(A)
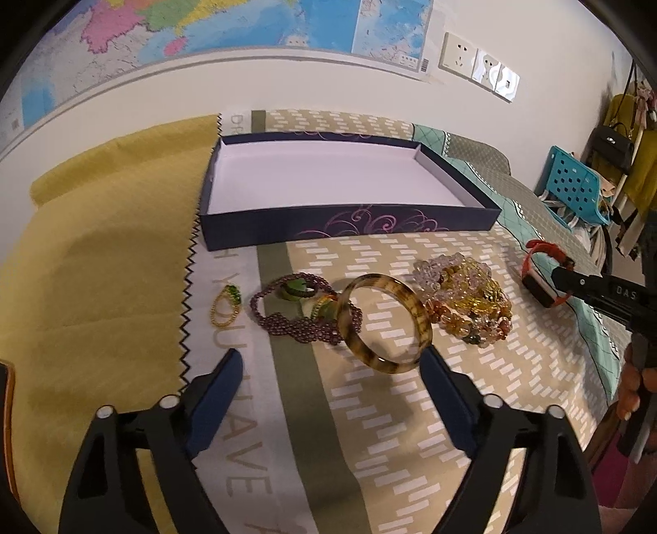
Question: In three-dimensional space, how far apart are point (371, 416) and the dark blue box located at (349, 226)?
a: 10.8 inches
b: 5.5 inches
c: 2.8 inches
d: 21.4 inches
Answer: b

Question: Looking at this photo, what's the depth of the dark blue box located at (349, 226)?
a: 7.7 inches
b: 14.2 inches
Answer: a

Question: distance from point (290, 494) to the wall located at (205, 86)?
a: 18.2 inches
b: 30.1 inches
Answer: a

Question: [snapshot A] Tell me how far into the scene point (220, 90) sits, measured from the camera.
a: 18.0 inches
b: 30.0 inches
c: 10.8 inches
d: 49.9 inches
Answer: c

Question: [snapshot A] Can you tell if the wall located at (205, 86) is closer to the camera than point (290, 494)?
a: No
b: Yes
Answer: a

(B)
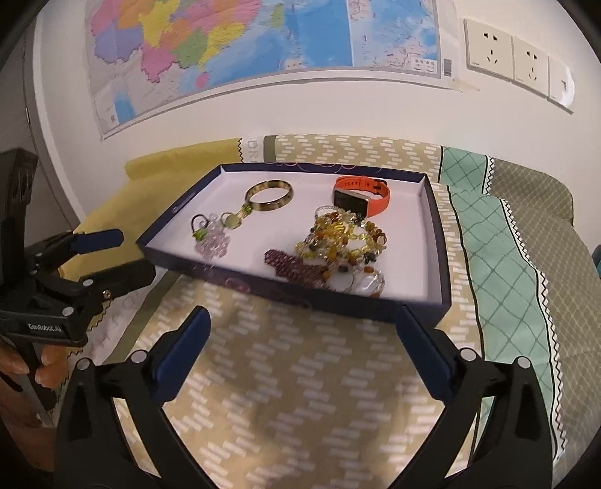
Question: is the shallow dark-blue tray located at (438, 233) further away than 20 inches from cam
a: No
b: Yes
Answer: a

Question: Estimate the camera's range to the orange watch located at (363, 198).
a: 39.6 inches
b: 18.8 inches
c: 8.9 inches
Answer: c

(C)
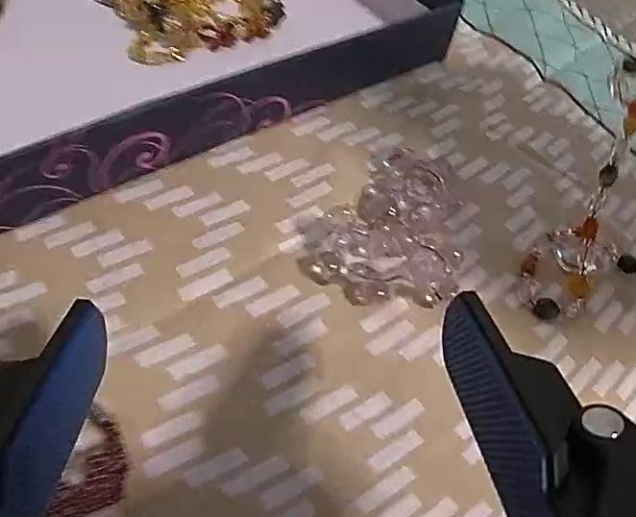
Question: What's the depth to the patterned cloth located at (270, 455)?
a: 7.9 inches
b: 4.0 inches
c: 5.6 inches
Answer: c

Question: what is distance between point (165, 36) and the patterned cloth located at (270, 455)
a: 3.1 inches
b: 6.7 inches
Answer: b

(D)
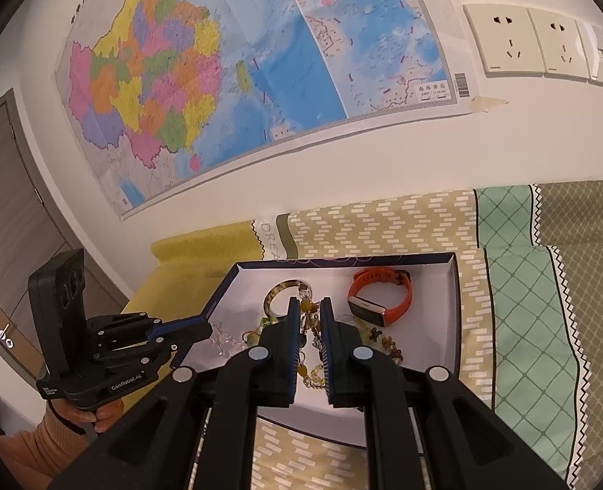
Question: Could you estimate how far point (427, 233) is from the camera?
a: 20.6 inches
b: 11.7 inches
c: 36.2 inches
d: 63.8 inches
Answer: b

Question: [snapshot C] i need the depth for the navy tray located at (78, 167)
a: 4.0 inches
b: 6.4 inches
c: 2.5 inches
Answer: b

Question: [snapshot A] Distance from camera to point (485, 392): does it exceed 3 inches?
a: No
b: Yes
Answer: b

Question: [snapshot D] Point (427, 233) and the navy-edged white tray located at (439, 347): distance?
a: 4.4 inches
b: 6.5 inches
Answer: b

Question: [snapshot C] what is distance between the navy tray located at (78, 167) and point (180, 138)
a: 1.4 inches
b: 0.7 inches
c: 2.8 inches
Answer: a

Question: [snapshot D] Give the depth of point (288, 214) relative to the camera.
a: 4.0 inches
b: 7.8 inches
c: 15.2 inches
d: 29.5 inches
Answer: c

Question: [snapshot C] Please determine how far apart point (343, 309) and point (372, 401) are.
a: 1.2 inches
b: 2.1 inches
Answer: a

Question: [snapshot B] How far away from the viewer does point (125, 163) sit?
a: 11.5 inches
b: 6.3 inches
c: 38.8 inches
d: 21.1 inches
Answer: d

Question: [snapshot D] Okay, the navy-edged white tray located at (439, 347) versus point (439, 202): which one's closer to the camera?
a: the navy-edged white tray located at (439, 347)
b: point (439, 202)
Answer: a

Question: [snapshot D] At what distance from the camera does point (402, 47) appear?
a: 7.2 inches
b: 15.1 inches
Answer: a

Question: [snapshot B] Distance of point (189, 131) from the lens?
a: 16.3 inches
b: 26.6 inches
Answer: a

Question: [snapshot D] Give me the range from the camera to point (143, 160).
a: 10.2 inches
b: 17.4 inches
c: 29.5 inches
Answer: b

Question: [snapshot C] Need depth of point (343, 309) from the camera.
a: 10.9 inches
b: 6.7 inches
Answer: b

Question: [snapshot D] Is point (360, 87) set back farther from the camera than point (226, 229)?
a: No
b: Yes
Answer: a

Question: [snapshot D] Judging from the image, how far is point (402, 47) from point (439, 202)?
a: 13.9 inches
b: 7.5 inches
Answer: b

